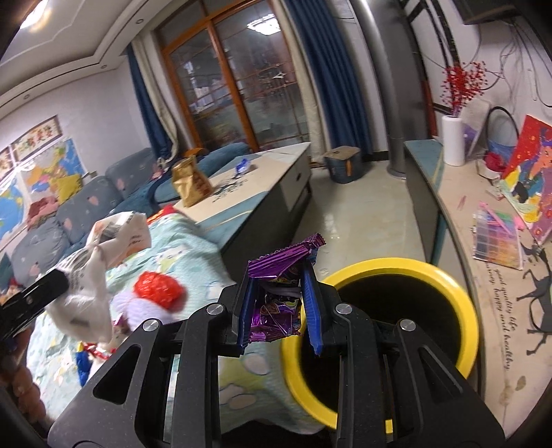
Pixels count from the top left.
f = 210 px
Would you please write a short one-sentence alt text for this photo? A black gripper holds a crumpled purple wrapper near a yellow-rimmed bin in a cluttered living space.
Find the real distance, not the image one, between point column 451, row 234 and the crinkled purple foil wrapper seen at column 283, row 272. No need to be exact. Reply in plain English. Straight-line distance, point column 451, row 234 to the crinkled purple foil wrapper seen at column 283, row 272: 56 centimetres.
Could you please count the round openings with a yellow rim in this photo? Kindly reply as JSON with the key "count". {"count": 1}
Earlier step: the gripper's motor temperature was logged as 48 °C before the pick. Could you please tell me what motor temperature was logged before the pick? The motor temperature logged before the pick was 48 °C.
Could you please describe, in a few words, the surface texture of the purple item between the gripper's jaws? Shiny and crinkled
closer one? point column 284, row 271 / point column 214, row 43
Use a full sentence. For point column 284, row 271 versus point column 214, row 43, closer to the camera is point column 284, row 271.
Depth of the crinkled purple foil wrapper seen at column 283, row 272 from the viewer? No need to be exact. Use a full sentence. The camera is separated from the crinkled purple foil wrapper seen at column 283, row 272 by 11 centimetres.
